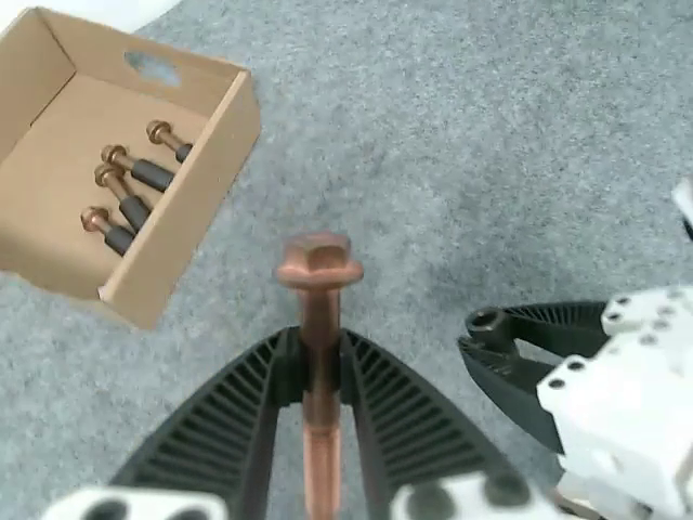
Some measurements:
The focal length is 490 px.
am i right that the box at (207,163) is further from camera than the copper bolt at (316,294)
yes
Find how much deeper the point at (130,144) is than the point at (175,367) in this image.
about 73 millimetres
Which is nearer to us in this shot, the point at (663,403) or the point at (110,433)?
the point at (663,403)
Given the point at (239,29) and the point at (126,401), return the one farther from the camera.
the point at (239,29)
What is the depth value of the point at (679,73)?
about 444 millimetres
